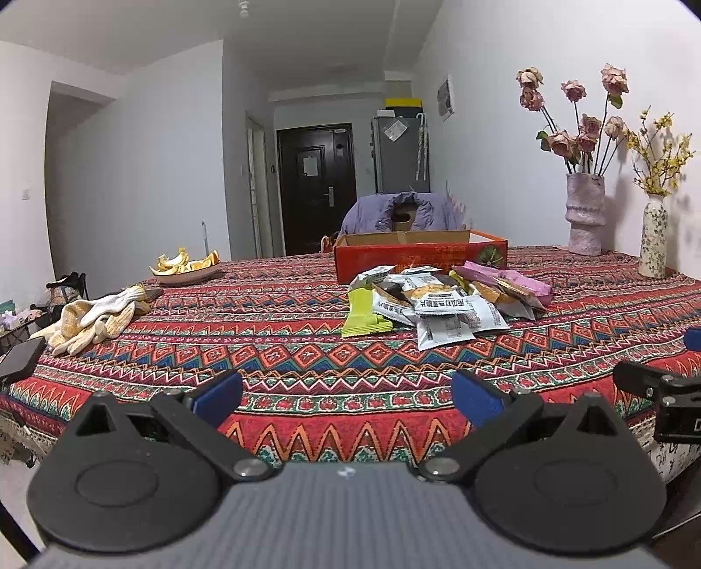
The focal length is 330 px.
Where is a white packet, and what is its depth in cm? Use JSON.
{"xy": [434, 331], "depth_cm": 33.8}
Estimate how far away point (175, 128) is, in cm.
260.1
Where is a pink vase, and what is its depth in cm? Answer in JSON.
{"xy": [585, 188], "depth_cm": 70.7}
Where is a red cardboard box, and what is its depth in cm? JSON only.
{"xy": [441, 250], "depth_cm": 57.0}
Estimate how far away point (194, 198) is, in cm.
281.2
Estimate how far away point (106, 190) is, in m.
2.73
